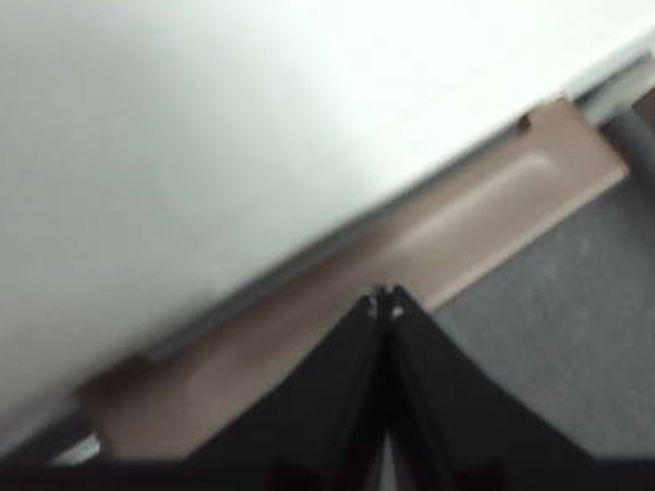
To grasp the handle at (507, 216), the jaws have to slide right.
Right now, the oven at (254, 2) is 9 cm from the gripper tips.
From the viewpoint of this photo, the handle at (507, 216) is 18 cm away.
